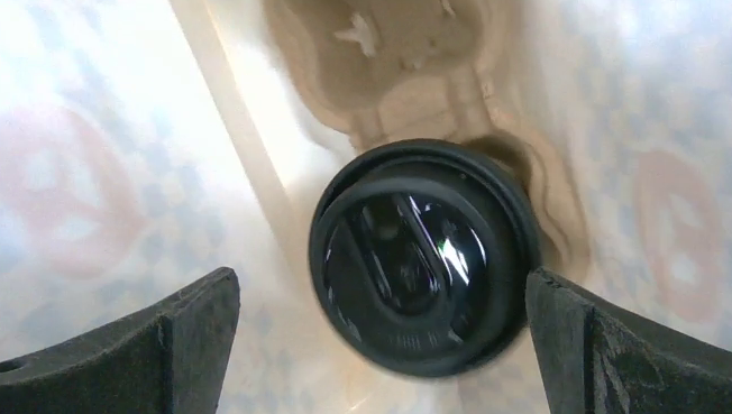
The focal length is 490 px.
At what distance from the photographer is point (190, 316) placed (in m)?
0.111

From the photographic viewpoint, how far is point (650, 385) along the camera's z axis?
0.076 m

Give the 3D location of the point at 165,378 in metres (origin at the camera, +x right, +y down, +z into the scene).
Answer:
(-0.041, 0.035, 0.100)

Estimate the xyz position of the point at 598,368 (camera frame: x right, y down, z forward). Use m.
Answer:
(0.047, 0.033, 0.095)

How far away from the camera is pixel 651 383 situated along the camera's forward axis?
7.6 cm

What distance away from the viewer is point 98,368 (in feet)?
0.255

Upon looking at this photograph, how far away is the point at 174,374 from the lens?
103mm

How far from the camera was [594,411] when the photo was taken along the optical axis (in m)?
0.097

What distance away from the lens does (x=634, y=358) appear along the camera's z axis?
0.268 feet

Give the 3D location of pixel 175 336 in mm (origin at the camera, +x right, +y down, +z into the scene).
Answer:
(-40, 27, 104)

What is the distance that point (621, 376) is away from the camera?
8.6 cm

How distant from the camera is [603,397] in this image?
93mm
